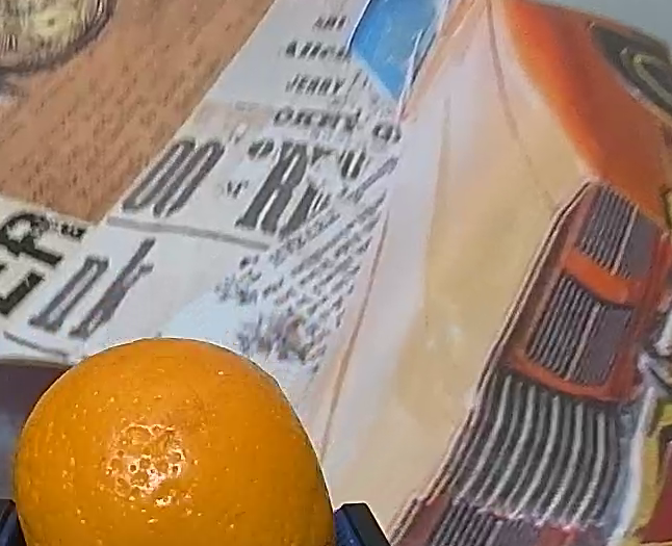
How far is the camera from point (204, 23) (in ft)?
1.253

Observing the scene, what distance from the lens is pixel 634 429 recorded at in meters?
0.210

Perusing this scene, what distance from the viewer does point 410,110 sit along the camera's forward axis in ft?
1.027

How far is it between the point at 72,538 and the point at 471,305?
0.571 feet

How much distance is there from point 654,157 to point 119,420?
1.021 ft

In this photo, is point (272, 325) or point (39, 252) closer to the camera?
point (272, 325)

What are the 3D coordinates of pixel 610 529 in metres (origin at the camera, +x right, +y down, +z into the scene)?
(0.090, 0.074, 0.177)

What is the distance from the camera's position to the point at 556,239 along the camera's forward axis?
10.09 inches

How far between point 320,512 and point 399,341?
4.80 inches

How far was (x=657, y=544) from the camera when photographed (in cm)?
17.4

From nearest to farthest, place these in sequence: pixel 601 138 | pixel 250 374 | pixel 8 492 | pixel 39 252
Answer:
1. pixel 250 374
2. pixel 8 492
3. pixel 39 252
4. pixel 601 138

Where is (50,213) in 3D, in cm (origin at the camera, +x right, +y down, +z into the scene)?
(-12.6, -2.9, 26.8)

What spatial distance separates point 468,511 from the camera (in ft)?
0.586

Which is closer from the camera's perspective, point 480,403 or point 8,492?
point 8,492

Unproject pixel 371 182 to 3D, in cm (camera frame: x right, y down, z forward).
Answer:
(1.6, -3.9, 28.0)

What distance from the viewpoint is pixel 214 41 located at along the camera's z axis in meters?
0.371

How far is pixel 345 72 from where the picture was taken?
33.9cm

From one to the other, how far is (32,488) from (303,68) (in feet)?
0.982

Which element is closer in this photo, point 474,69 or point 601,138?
point 601,138

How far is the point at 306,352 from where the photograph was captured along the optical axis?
218mm

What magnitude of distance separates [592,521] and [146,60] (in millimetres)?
318

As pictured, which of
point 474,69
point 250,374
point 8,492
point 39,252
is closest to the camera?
point 250,374
